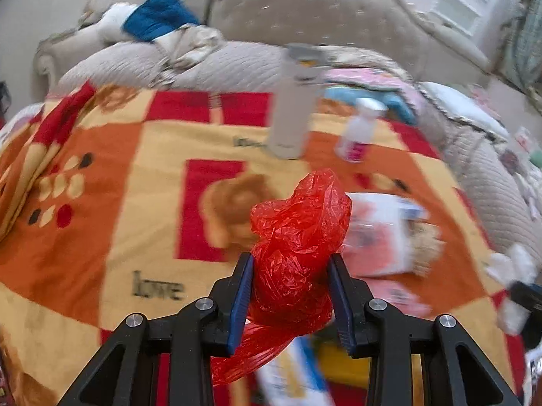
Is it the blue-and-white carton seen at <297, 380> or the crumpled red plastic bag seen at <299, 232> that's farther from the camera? blue-and-white carton
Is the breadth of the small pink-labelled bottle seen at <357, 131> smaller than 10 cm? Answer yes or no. yes
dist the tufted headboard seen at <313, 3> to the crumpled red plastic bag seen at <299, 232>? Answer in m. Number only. 1.496
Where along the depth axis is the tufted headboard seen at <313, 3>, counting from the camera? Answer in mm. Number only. 1029
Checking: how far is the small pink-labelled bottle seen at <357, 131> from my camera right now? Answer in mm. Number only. 357
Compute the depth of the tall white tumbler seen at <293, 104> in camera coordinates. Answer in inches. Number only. 11.6
